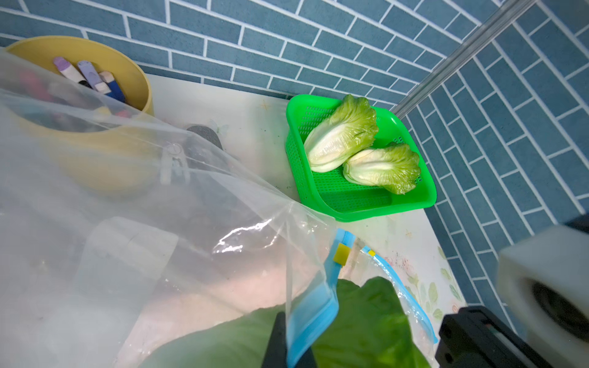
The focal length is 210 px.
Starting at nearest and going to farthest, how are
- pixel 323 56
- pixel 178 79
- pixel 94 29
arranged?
pixel 94 29 → pixel 178 79 → pixel 323 56

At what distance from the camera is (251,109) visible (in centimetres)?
48.9

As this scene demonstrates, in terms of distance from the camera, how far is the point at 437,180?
656 millimetres

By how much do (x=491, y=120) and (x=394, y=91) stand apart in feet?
0.862

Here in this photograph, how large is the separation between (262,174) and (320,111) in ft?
0.615

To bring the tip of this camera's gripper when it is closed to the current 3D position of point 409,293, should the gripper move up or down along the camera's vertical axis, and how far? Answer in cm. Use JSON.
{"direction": "down", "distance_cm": 15.6}

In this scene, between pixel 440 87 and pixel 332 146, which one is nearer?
pixel 332 146

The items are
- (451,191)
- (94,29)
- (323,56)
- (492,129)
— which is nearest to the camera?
(94,29)

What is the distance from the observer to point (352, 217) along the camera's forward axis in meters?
0.363

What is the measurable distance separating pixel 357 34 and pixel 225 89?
1.044 feet

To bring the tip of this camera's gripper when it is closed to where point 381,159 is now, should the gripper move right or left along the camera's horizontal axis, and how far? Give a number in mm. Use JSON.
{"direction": "right", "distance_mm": 210}

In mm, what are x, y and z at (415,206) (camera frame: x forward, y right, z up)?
(456, 282, -20)

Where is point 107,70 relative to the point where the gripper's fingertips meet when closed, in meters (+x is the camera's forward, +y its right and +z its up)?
(0.151, -0.215, 0.192)

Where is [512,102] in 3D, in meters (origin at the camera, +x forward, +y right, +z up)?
(0.498, 0.542, 0.215)

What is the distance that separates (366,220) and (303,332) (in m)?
0.469

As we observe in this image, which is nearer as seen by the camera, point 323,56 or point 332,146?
point 332,146

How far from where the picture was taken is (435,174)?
0.659 meters

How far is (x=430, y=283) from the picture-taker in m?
0.525

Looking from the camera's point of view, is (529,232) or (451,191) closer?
(529,232)

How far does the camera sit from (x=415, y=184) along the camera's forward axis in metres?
0.489

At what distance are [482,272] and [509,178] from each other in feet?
0.815

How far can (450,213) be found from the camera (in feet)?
2.069

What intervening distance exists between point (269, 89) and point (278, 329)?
0.553m

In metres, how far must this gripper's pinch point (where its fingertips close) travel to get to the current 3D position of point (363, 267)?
0.387

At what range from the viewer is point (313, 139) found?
1.371 feet

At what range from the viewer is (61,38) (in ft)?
0.692

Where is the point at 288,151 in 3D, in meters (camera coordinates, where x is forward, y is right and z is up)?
(0.457, 0.001, 0.094)
